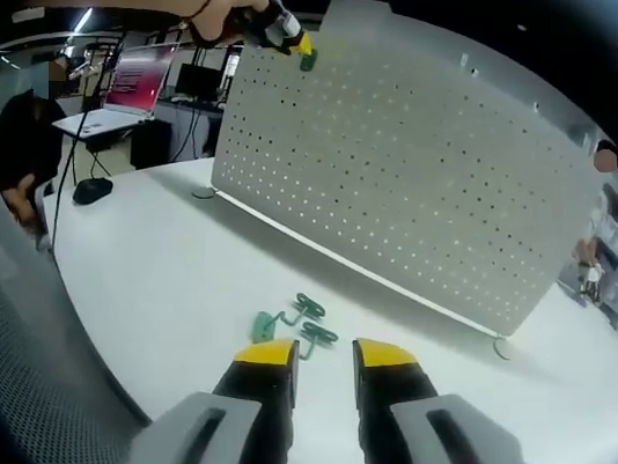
I need to know if the spare green hooks located at (296, 322) is closer than 200 mm to the camera. (Y/N)
Answer: N
I need to know if the surface at (504, 131) is closer than 400 mm to the camera. (Y/N)
Answer: Y
I need to know if the white counter located at (157, 253) is closer than 390 mm to the camera. (Y/N)
Answer: Y
